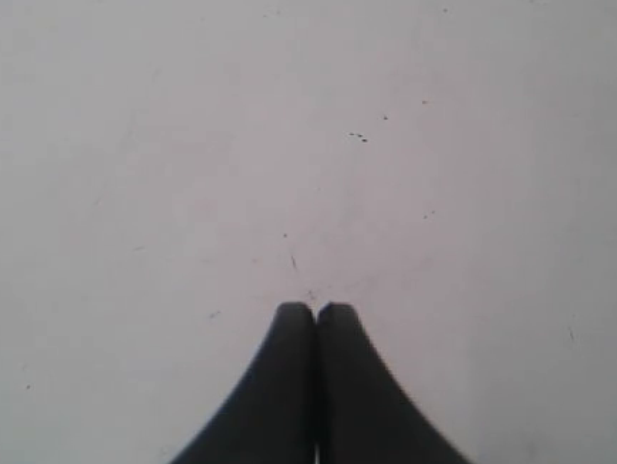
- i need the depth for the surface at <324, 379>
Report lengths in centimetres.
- About 9.3 cm.
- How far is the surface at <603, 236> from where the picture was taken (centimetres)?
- About 26.3 cm.
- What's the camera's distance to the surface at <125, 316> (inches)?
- About 10.3 in.
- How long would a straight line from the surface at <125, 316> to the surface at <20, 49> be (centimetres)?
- About 17.9 cm.
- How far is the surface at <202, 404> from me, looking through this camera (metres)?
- About 0.240 m.
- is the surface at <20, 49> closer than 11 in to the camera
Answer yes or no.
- No.
